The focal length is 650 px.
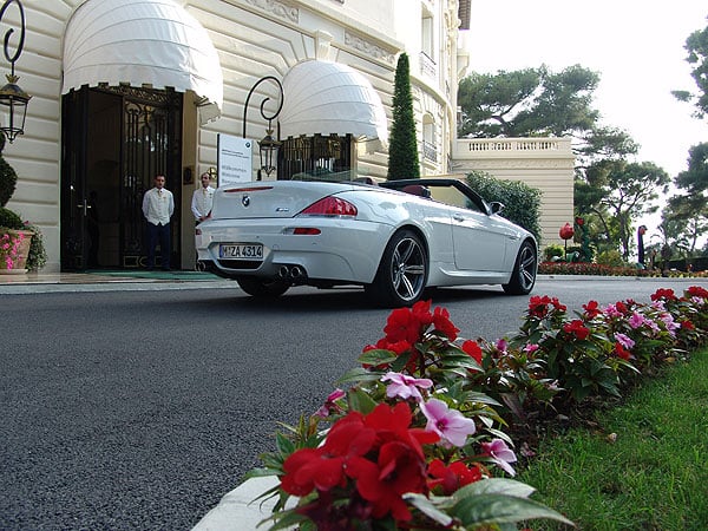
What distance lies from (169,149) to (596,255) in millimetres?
22175

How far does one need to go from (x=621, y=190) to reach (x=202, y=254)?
50.7 metres

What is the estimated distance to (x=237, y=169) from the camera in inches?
489

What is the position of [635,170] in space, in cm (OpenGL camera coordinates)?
(2109, 712, -4841)

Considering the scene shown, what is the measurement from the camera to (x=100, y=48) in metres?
10.0

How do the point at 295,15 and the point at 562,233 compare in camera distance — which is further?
the point at 562,233

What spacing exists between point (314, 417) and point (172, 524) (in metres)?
0.43

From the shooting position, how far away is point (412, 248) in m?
6.18

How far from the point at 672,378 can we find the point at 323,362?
66.6 inches

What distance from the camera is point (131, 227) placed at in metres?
13.8

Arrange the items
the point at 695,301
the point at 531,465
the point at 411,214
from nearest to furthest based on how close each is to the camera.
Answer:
the point at 531,465, the point at 695,301, the point at 411,214

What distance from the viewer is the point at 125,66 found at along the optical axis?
10.0m

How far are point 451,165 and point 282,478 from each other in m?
36.3

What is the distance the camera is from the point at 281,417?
241 centimetres

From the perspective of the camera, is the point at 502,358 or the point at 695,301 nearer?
the point at 502,358

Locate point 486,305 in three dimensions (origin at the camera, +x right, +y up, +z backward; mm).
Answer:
(1407, -419, -6844)

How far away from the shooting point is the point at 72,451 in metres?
1.96

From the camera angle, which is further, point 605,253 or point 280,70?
point 605,253

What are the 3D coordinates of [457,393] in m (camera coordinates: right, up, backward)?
(0.23, -0.28, -1.41)

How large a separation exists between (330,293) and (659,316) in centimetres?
492

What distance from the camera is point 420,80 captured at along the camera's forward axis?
21.9m

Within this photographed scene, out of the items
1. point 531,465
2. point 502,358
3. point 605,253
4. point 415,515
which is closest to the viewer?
point 415,515

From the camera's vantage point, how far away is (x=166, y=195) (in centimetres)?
1194
